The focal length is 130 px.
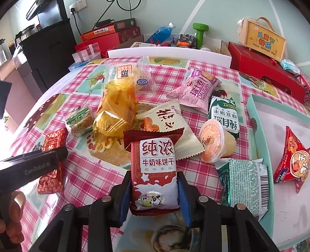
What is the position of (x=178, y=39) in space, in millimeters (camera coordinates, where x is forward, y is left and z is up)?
(484, -106, 390)

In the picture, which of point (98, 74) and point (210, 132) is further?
point (98, 74)

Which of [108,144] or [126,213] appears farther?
[108,144]

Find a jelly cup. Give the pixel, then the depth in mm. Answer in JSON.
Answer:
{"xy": [214, 141], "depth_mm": 123}

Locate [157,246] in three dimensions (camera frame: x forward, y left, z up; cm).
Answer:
(8.3, -0.3, -11.3)

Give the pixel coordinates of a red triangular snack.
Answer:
(296, 160)

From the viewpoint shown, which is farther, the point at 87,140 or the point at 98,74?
the point at 98,74

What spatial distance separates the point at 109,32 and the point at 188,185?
0.627 metres

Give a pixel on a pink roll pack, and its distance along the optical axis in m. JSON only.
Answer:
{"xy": [197, 91], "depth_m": 0.177}

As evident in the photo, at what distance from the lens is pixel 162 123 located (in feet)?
0.508

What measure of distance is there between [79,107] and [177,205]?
207 mm

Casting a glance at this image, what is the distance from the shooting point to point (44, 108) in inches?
10.26

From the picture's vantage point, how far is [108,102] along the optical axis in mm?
152

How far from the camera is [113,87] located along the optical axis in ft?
0.548

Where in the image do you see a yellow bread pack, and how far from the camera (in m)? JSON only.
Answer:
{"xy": [117, 105], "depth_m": 0.156}

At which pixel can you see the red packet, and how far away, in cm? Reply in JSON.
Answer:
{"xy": [52, 143], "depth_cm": 16.3}

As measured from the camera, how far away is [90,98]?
24.7cm

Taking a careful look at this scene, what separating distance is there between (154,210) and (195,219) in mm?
47

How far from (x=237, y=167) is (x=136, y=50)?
1.328 ft

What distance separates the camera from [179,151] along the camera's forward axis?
0.143m

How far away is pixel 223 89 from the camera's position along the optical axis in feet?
0.740

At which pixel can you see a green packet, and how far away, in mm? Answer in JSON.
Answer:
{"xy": [243, 181], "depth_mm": 93}

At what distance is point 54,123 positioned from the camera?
0.714 ft
